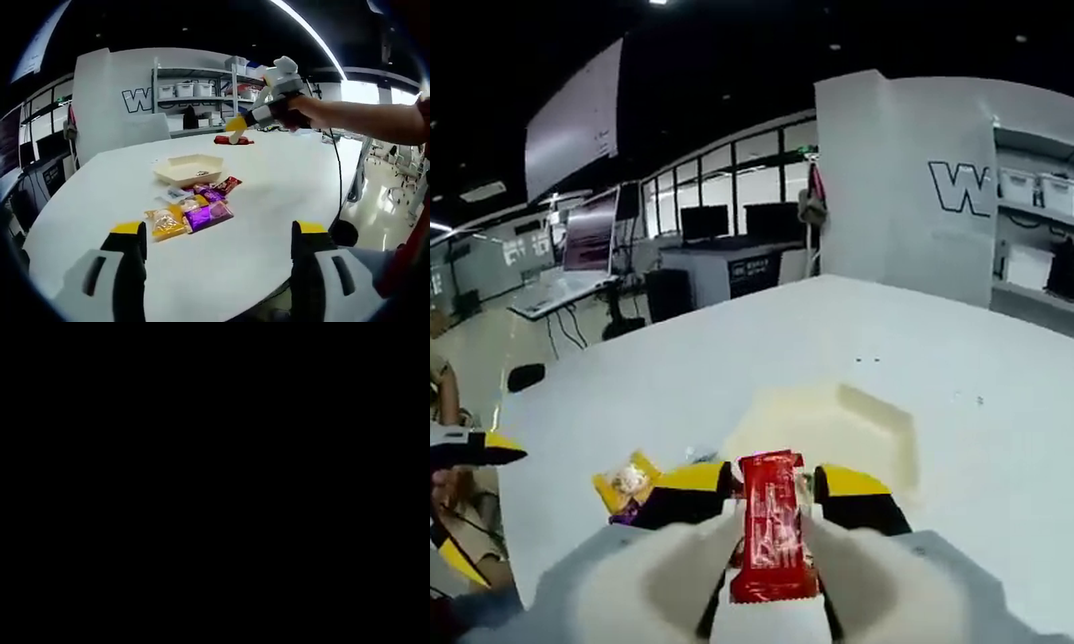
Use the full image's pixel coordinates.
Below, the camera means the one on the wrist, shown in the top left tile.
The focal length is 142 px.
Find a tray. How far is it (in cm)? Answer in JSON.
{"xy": [188, 167], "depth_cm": 47.3}
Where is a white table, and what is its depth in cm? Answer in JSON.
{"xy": [268, 194], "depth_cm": 30.4}
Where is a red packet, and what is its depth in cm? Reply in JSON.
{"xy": [222, 140], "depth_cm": 29.4}
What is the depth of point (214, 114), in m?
2.74
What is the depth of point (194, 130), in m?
2.38
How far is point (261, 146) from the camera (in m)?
0.78
